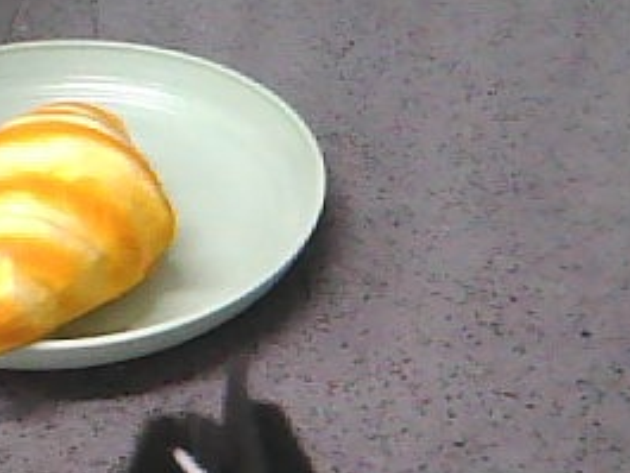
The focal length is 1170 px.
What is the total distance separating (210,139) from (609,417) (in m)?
0.190

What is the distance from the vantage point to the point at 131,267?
1.225ft

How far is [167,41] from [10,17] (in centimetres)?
8.3

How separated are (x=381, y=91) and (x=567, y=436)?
21.3 centimetres

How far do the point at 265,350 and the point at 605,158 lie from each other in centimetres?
18.9

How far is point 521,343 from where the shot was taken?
15.94 inches

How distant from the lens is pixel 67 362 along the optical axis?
355 millimetres

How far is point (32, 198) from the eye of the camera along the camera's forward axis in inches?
13.81

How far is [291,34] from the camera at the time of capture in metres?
0.578

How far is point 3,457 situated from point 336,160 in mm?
200

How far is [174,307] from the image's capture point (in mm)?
394

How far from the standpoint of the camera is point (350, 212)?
1.505 ft

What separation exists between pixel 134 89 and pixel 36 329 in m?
0.179

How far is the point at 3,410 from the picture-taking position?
1.187 ft

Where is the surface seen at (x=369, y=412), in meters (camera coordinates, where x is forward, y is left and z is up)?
(0.374, -0.017, -0.055)

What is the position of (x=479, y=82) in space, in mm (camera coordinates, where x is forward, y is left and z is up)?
(549, -75, 72)

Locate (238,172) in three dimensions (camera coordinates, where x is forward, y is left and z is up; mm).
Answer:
(460, 30, 25)

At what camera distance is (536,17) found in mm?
607
